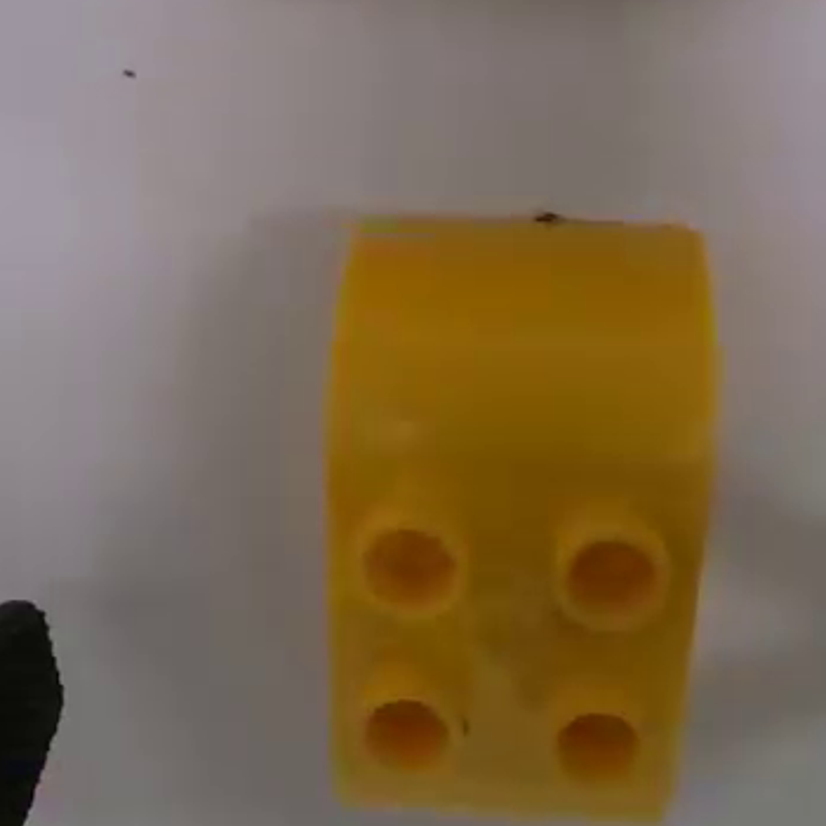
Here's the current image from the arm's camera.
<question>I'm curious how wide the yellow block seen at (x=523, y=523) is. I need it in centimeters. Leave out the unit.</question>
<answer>3.1</answer>
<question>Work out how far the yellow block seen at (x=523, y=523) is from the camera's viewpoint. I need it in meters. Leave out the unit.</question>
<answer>0.075</answer>
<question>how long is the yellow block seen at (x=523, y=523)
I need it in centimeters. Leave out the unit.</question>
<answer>5.5</answer>
